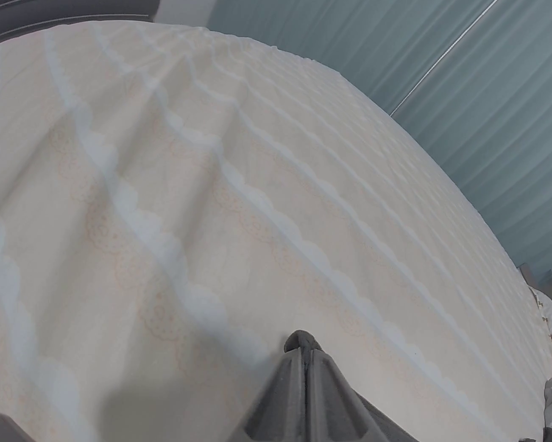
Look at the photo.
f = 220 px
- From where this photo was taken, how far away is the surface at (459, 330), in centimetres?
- The surface at (459, 330) sits about 17.4 centimetres away.
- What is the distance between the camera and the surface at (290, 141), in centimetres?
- The depth is 23.3 centimetres.
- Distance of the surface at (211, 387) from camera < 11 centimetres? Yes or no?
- Yes.
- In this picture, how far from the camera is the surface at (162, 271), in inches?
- About 3.8 inches.
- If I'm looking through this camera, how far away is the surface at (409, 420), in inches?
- It's roughly 3.7 inches from the lens.
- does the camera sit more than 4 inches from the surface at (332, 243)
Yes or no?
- Yes.
